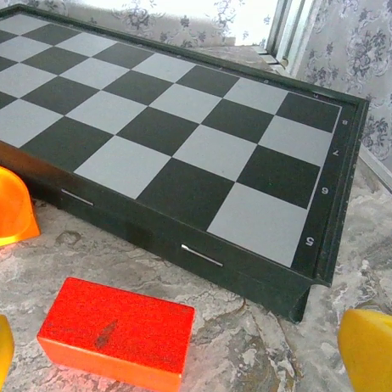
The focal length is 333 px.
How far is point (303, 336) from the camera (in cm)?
16.7
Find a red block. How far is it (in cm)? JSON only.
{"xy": [116, 331], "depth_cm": 13.4}
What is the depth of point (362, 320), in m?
0.084
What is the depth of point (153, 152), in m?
0.196
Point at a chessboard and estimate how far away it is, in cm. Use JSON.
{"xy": [155, 127], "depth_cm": 21.3}
